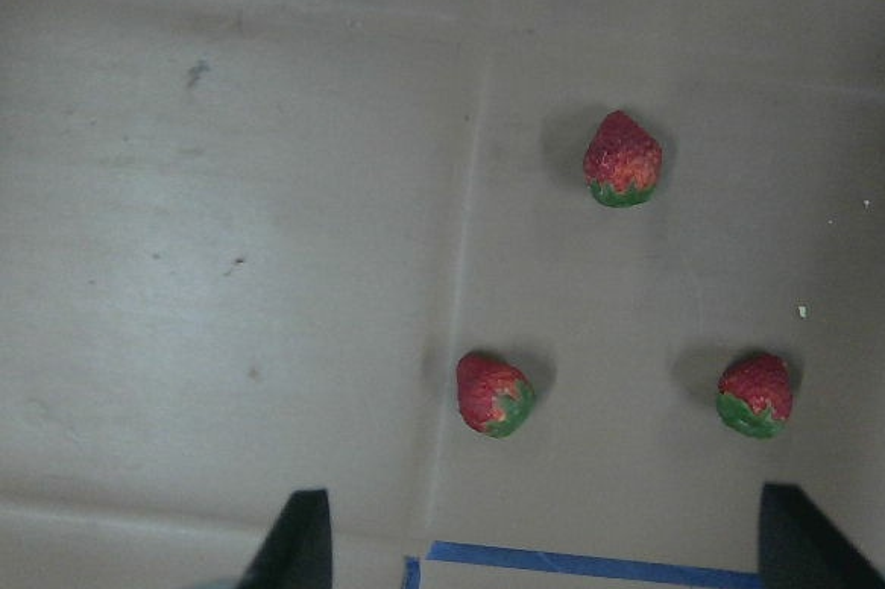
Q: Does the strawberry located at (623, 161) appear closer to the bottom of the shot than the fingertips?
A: No.
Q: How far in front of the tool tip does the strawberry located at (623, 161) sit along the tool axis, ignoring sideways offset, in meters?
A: Roughly 0.126 meters ahead of the tips.
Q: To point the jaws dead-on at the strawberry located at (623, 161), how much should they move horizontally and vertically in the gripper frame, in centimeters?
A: You'd move 4.0 centimeters to the right and 8.0 centimeters up.
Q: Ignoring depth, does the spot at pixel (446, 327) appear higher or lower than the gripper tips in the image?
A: In the image, the spot at pixel (446, 327) appears higher than the gripper tips.
